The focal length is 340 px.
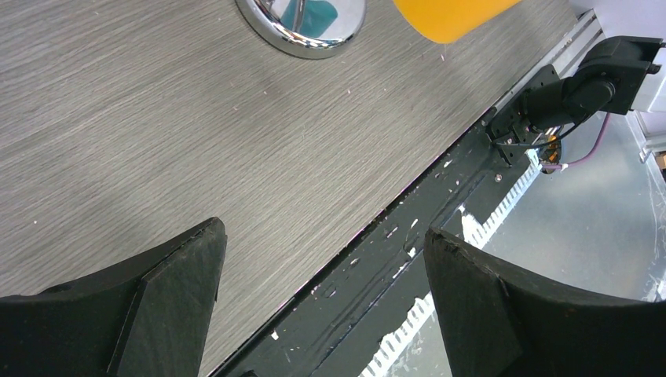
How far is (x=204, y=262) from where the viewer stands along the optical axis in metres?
0.121

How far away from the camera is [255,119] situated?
1.067 feet

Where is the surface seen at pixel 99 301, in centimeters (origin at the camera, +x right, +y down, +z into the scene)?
(-4.6, 2.2, 6.6)

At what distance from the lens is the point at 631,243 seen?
0.623m

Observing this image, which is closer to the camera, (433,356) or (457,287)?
(457,287)

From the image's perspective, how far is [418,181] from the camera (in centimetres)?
41.5

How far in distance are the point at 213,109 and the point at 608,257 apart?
0.675 metres

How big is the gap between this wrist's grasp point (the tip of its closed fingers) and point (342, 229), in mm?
210

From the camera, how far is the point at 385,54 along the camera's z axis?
1.324ft

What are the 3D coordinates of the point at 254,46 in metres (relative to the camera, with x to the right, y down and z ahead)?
(-0.076, -0.140, 0.331)

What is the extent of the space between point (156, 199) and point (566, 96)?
49.3 cm

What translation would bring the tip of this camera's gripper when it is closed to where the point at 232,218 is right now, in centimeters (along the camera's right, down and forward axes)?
(-8.8, 0.8, 15.9)

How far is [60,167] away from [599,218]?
0.747 m

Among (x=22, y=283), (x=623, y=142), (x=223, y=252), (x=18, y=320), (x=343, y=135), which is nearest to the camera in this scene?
(x=18, y=320)

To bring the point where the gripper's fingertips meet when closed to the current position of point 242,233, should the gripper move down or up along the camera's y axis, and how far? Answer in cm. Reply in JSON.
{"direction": "down", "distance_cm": 2.2}

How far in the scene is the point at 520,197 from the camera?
1.608ft

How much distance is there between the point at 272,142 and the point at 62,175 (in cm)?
16.8

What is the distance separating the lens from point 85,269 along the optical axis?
0.255 metres

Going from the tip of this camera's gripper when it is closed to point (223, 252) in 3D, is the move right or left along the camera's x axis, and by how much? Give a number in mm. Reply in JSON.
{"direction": "left", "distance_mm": 43}

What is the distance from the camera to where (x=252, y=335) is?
0.307 m

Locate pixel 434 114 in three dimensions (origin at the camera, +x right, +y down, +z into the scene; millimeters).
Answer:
(129, -95, 431)

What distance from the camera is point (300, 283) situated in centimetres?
33.1

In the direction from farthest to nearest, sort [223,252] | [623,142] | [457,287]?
[623,142] → [223,252] → [457,287]

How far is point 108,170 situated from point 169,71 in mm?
98

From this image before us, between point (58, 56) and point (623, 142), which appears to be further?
point (623, 142)

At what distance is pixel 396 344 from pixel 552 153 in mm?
398

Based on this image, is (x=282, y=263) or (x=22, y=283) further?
(x=282, y=263)
